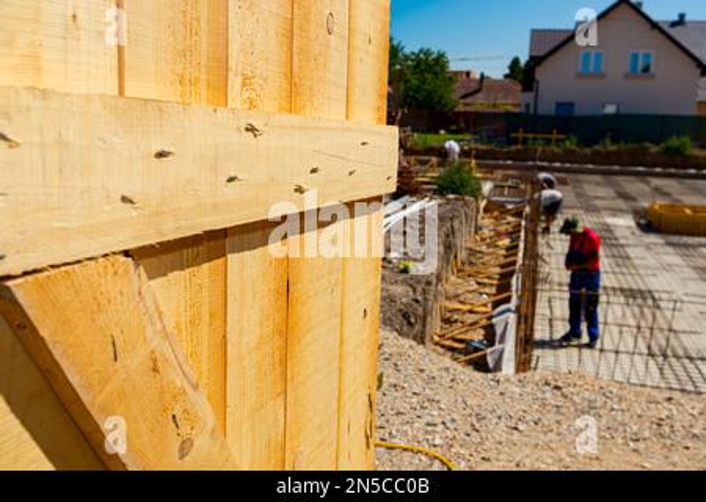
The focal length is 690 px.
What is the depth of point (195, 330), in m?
1.068
